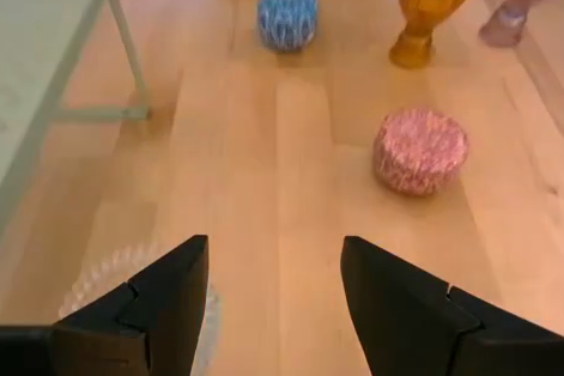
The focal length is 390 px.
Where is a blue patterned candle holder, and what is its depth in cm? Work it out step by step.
Pixel: (286, 5)
Edge pixels: (258, 20), (316, 20)
Apparent span = 316 - 258 = 58 px
Actual span ≈ 5.8 cm
Distance from the camera = focal length * actual span / apparent span = 390 * 5.8 / 58 = 39.0 cm
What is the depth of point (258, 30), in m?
0.429
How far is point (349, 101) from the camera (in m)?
0.359
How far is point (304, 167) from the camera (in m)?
0.318
